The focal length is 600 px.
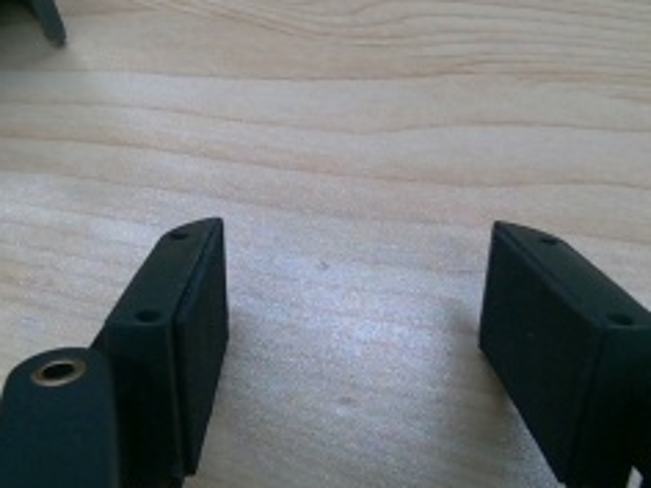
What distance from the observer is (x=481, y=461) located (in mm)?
100

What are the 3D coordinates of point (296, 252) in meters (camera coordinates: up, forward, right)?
(-0.002, 0.119, -0.006)

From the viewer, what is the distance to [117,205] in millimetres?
124

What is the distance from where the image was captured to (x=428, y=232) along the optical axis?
0.122m

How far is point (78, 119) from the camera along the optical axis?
135 mm

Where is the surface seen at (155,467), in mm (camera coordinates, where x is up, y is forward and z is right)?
(-26, 70, -20)

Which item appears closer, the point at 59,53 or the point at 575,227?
the point at 575,227

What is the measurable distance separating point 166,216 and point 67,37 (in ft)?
0.204

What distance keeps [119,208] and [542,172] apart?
9.0cm

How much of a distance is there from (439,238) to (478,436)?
3.9cm

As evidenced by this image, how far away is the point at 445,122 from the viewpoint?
0.137 m

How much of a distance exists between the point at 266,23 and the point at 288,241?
6.4 cm

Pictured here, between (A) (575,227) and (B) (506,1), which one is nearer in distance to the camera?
(A) (575,227)

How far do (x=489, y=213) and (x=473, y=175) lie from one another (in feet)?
0.033

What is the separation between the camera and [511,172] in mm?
130

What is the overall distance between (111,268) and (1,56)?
0.228 feet

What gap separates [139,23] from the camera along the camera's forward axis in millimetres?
151

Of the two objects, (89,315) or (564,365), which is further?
(89,315)

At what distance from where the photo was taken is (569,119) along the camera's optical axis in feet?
0.454

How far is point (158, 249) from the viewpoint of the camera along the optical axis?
0.086 metres

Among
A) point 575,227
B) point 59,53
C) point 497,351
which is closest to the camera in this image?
point 497,351

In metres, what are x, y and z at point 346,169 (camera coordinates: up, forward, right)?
(0.016, 0.129, 0.004)

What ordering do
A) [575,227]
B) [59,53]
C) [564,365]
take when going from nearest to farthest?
1. [564,365]
2. [575,227]
3. [59,53]
